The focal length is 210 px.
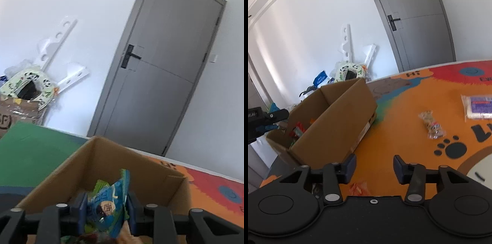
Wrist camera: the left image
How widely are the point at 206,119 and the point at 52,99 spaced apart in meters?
1.307

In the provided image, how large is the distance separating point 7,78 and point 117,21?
1059 mm

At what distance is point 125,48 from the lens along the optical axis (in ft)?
5.985

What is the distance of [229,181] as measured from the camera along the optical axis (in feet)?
2.128

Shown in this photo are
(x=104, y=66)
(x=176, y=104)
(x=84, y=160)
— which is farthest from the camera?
(x=176, y=104)

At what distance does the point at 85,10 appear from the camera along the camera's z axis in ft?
5.417

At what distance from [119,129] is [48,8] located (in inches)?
53.48

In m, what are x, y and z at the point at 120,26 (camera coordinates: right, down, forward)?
(-0.003, -0.871, 1.747)

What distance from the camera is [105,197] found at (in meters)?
0.126

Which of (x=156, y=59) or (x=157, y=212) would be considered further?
(x=156, y=59)

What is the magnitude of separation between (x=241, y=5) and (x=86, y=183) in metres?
2.072

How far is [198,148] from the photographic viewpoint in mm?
1696

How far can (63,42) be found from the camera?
171.6cm

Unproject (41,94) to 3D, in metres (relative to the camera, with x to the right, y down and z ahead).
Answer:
(-0.627, -0.226, 1.535)

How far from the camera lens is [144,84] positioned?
6.444 feet

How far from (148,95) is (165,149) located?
0.635m

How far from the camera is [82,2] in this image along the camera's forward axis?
5.320 feet

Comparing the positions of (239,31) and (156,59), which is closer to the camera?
(239,31)

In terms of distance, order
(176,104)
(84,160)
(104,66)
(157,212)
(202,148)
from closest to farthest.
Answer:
(157,212) < (84,160) < (202,148) < (104,66) < (176,104)

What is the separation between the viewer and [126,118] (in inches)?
80.87

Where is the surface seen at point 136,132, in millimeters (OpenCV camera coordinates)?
(145, 107, 2125)

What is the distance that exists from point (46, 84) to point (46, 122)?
547 millimetres
